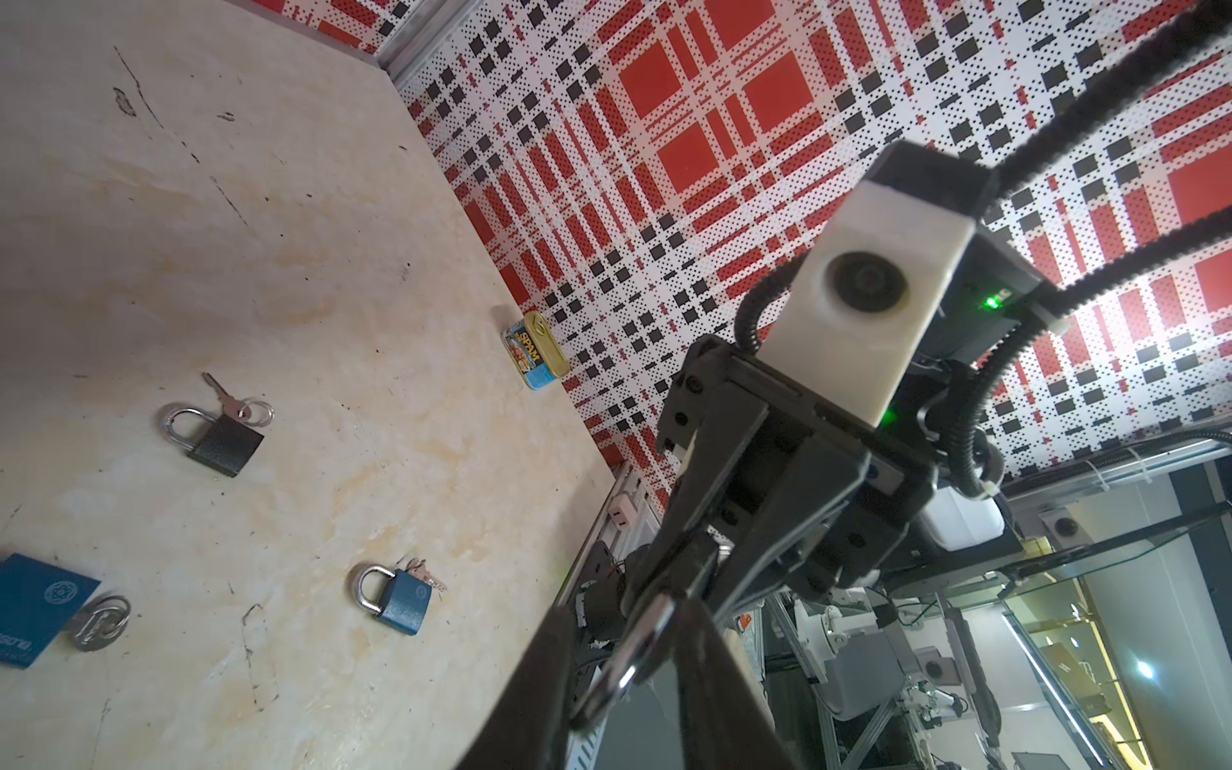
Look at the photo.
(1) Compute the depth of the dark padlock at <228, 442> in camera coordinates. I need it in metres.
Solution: The camera is 0.293 m from the dark padlock at <228, 442>.
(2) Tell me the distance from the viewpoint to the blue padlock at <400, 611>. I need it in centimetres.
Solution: Close to 34.2 cm.
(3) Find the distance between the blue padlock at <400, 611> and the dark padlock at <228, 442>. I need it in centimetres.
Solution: About 16.7 cm, straight-line.
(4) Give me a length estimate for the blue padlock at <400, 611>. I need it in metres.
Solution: Roughly 0.062 m.
